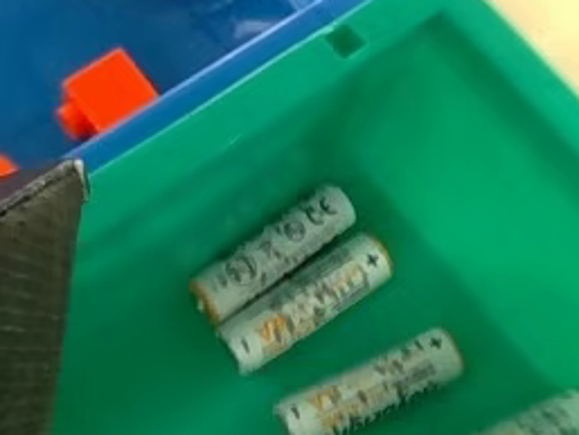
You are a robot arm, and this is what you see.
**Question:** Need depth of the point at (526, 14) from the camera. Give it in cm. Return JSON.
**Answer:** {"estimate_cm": 27.3}

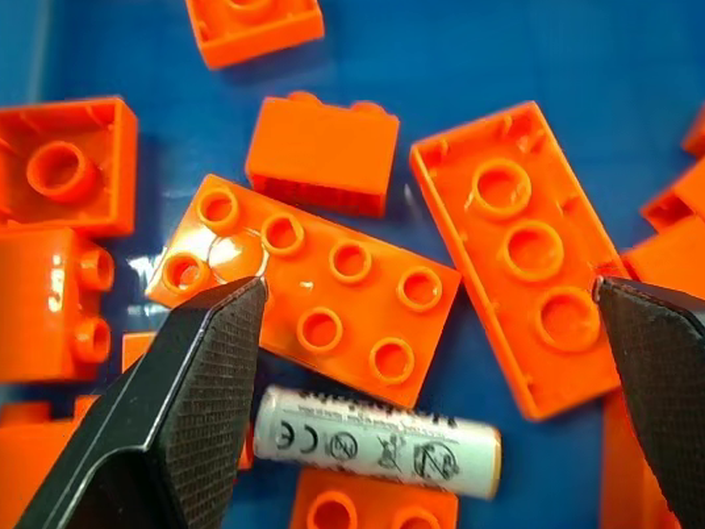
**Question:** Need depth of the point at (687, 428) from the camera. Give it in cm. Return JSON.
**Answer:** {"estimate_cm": 7.1}

